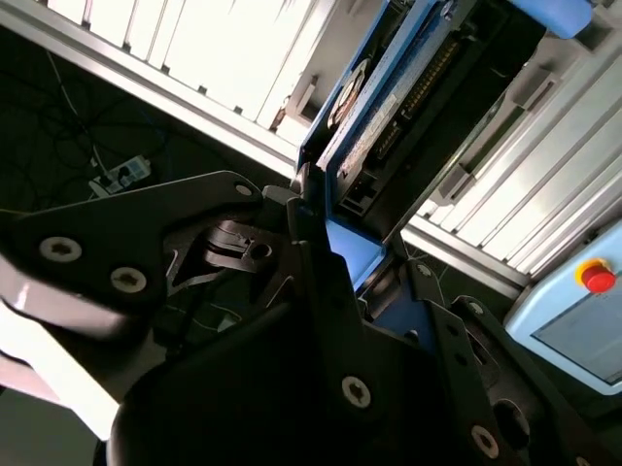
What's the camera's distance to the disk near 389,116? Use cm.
12.7
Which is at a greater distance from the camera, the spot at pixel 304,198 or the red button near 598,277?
red button near 598,277
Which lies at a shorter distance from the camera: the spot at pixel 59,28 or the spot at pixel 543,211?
spot at pixel 59,28
